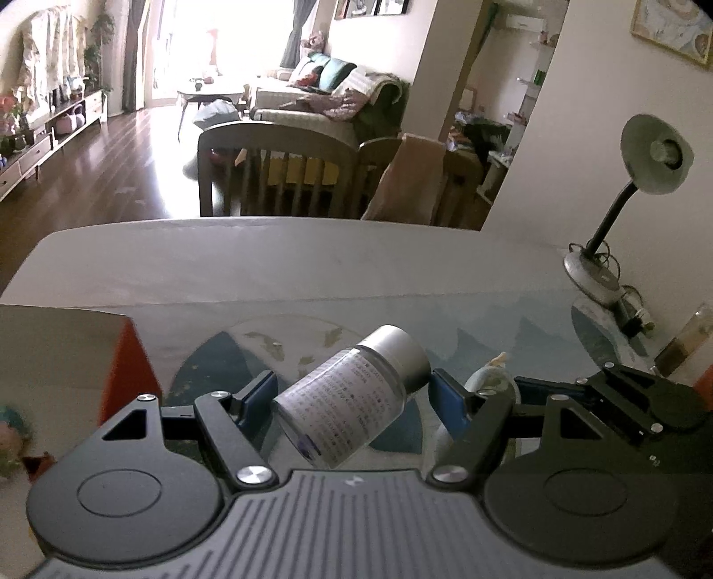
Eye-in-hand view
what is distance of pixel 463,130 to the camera 300.4 centimeters.
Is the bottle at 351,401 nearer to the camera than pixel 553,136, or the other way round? The bottle at 351,401.
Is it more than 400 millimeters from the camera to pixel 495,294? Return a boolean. True
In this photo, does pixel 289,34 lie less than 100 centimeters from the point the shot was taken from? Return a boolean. False
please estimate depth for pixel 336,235 50.5 centimeters.
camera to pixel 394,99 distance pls 171.2 centimeters.
